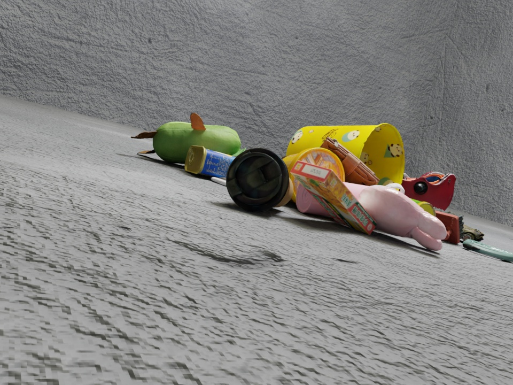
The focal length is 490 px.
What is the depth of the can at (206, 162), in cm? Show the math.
Edge pixels: (186, 156), (228, 169)
Real size across the line of sight ≈ 9.2 cm
Size in pixels = √((228 − 186)² + (169 − 156)²) = 44 px
Distance = focal length × real size ÷ size in pixels = 490 × 9.2 ÷ 44 = 102.5 cm
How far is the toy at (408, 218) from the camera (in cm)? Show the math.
Edge pixels: (357, 196), (446, 237)
Real size across the line of sight ≈ 16.1 cm
Size in pixels = √((446 − 357)² + (237 − 196)²) = 98 px
Distance = focal length × real size ÷ size in pixels = 490 × 16.1 ÷ 98 = 80.5 cm
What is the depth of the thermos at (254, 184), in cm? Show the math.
Edge pixels: (225, 179), (289, 179)
Real size across the line of sight ≈ 9.7 cm
Size in pixels = 289 − 225 = 64 px
Distance = focal length × real size ÷ size in pixels = 490 × 9.7 ÷ 64 = 74.3 cm
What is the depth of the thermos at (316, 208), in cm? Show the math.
Edge pixels: (294, 196), (403, 193)
Real size across the line of sight ≈ 19.9 cm
Size in pixels = √((403 − 294)² + (196 − 193)²) = 109 px
Distance = focal length × real size ÷ size in pixels = 490 × 19.9 ÷ 109 = 89.5 cm
